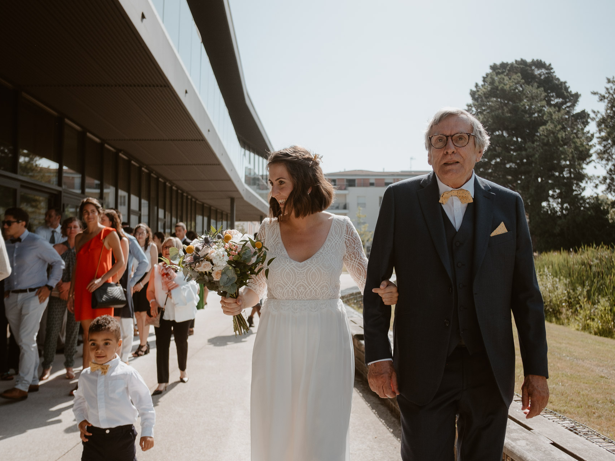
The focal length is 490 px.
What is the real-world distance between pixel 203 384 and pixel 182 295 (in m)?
1.17

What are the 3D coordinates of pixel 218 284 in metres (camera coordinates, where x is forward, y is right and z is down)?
(3.05, -0.56, 0.34)

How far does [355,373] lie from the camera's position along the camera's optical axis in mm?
6841

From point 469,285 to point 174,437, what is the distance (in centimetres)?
335

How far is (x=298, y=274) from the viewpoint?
10.2 ft

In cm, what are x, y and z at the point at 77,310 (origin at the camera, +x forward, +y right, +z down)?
(586, -276, 96)

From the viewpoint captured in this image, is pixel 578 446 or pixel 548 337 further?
pixel 548 337

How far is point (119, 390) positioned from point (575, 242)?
41.0m

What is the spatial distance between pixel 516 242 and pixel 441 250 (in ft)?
1.38

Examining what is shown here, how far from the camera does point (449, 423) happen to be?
2392 millimetres

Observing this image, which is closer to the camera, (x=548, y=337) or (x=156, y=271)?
(x=156, y=271)

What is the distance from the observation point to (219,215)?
33871mm

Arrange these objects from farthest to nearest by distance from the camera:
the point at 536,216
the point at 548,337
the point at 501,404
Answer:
the point at 536,216, the point at 548,337, the point at 501,404

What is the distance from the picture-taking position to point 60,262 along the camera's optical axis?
6.33 m

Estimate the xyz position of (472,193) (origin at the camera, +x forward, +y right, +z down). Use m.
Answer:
(2.58, 0.88, -0.20)

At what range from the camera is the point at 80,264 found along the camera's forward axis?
232 inches

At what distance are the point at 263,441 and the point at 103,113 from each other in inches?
329

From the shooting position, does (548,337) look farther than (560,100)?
No

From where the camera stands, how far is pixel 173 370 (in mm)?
6990

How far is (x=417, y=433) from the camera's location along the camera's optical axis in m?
2.37

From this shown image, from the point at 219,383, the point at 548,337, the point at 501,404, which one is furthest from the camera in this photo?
the point at 548,337

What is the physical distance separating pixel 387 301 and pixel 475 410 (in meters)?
0.68

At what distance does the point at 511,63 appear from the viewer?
4785cm
